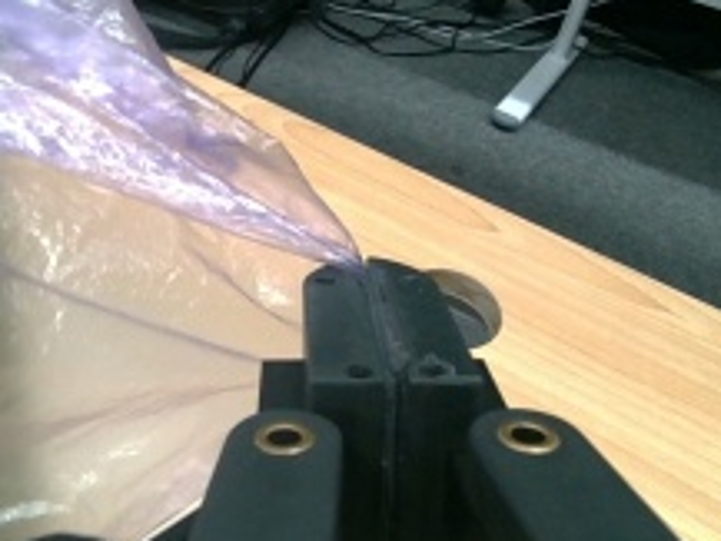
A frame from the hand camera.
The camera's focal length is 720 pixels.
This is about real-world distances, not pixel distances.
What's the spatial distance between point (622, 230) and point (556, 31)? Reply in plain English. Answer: Around 0.72m.
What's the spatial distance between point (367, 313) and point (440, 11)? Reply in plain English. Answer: Around 1.98m.
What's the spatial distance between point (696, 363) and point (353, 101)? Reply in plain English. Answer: Around 1.33m.
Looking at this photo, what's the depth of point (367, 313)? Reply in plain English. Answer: 0.10m from the camera.
